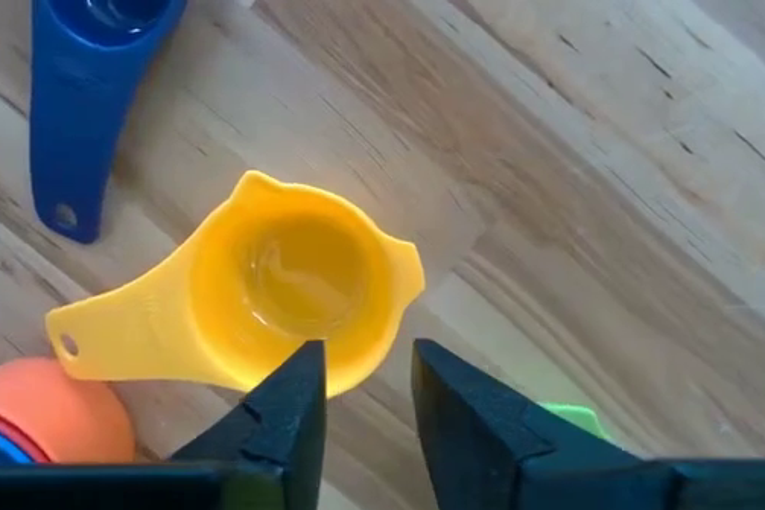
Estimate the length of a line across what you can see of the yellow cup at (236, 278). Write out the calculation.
True size ≈ 6.9 cm
Opposite edges: (229, 386), (244, 173)
Size in pixels = √((244 − 229)² + (386 − 173)²) = 214 px
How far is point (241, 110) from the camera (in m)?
0.19
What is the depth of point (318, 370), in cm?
8.6
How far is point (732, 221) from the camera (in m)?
0.17
